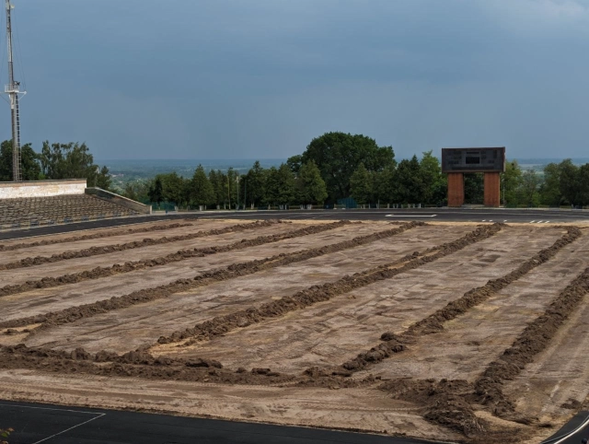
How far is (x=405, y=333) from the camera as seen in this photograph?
23.8m

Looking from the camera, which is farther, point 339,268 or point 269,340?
point 339,268

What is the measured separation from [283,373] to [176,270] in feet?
66.8

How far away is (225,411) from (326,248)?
31.2 metres

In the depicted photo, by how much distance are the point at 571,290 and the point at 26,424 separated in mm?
21998

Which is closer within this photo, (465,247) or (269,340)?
(269,340)

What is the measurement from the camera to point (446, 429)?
14516mm

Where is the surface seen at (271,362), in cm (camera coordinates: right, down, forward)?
(-57, 356, 2053)

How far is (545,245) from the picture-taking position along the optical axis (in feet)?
157

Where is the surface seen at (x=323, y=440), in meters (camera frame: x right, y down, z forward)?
(0.50, 3.77, 13.96)

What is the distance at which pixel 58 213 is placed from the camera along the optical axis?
70.2 meters

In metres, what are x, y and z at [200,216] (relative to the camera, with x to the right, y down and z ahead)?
(-8.70, -0.47, 74.62)

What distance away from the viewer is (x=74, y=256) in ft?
148

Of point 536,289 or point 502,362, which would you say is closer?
point 502,362

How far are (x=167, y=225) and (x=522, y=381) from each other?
49.7 meters

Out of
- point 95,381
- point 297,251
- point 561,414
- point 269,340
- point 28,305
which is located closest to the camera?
point 561,414

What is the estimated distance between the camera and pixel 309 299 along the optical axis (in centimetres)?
2938

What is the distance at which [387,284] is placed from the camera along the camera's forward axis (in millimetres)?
33719

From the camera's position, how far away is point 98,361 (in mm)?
20641

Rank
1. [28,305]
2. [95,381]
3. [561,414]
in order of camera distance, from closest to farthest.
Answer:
[561,414] < [95,381] < [28,305]

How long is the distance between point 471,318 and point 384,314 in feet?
9.45

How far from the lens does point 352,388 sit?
17.7 meters

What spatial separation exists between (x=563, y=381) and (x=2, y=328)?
55.4 ft
